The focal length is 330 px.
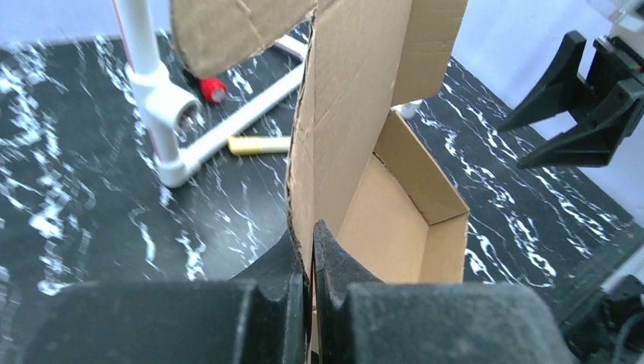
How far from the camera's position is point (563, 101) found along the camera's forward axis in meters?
0.37

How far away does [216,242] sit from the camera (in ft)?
1.30

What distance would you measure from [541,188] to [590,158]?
276mm

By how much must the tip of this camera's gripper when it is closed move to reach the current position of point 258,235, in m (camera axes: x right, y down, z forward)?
(-0.070, 0.046, 0.265)

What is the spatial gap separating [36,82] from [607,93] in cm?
72.1

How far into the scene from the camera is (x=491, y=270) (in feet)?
1.51

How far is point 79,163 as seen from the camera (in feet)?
1.37

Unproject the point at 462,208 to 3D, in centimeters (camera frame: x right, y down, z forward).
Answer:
(17.6, 2.7, 39.2)

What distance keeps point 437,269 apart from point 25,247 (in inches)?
17.54

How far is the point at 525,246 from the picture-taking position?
0.50 metres

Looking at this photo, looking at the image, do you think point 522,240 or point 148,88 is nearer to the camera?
point 148,88

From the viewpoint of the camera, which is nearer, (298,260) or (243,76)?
(298,260)

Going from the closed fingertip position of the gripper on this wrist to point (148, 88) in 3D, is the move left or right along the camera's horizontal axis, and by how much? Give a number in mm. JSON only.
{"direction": "left", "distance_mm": 147}

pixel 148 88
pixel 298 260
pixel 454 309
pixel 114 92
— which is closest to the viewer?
pixel 454 309

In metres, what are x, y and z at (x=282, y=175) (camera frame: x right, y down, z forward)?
(-0.048, -0.014, 0.478)

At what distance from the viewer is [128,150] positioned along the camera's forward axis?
44.5 cm

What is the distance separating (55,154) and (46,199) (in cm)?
6.9

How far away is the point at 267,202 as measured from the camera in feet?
1.46

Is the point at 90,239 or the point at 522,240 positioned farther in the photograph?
the point at 522,240

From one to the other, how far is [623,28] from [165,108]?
407mm

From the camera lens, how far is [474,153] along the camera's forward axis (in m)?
0.60

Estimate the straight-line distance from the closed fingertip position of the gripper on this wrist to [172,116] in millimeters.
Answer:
211

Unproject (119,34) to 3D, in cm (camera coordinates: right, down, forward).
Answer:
(-35.0, -26.9, 57.9)

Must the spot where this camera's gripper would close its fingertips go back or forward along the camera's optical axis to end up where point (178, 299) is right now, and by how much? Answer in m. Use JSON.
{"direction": "back", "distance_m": 0.117}

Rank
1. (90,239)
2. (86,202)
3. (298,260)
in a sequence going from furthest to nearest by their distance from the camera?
(86,202), (90,239), (298,260)

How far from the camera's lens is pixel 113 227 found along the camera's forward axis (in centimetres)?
37.9

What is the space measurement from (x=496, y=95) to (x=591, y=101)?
0.43 metres
